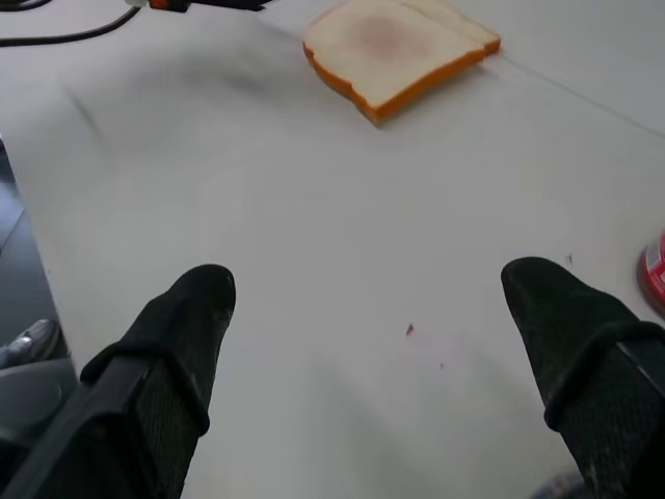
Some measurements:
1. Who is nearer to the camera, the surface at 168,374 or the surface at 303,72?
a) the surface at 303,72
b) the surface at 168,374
b
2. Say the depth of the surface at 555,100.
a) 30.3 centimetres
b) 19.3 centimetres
a
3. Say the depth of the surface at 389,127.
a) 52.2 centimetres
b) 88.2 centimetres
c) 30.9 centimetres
c
